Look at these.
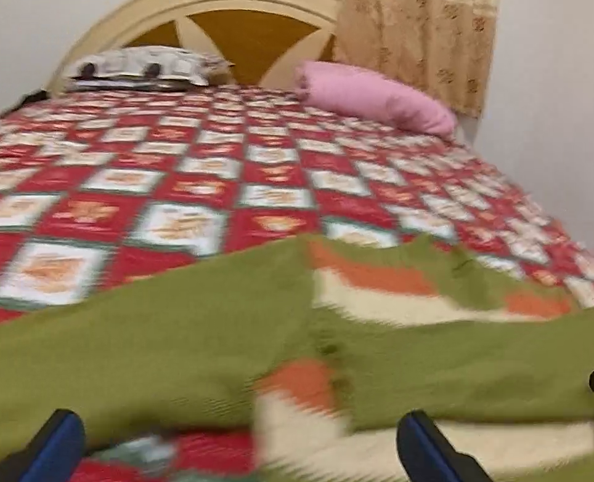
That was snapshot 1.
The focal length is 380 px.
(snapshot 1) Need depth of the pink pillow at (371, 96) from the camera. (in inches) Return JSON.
{"answer_in": 45.6}

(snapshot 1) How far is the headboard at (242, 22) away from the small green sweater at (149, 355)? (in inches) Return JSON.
{"answer_in": 63.6}

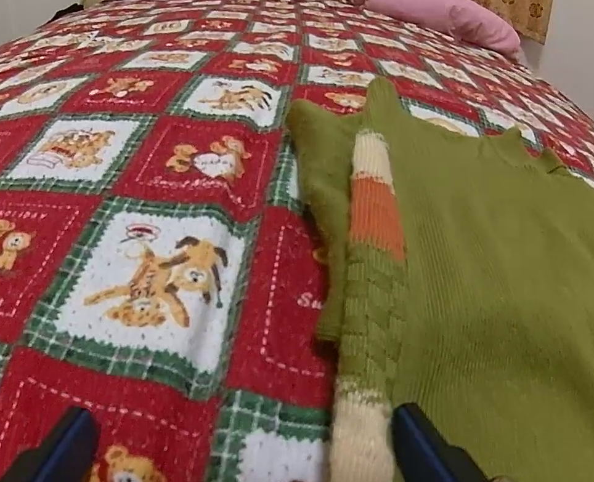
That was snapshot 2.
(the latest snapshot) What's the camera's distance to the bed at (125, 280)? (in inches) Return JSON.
{"answer_in": 5.6}

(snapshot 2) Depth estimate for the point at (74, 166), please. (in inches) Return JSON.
{"answer_in": 7.9}

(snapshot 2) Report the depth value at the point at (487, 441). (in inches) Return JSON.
{"answer_in": 3.8}

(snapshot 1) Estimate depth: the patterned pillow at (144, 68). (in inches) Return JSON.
{"answer_in": 46.5}

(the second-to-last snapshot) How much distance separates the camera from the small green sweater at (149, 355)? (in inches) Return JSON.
{"answer_in": 7.4}

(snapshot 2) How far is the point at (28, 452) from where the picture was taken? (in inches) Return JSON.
{"answer_in": 2.5}

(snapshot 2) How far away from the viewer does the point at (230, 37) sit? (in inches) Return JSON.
{"answer_in": 19.4}

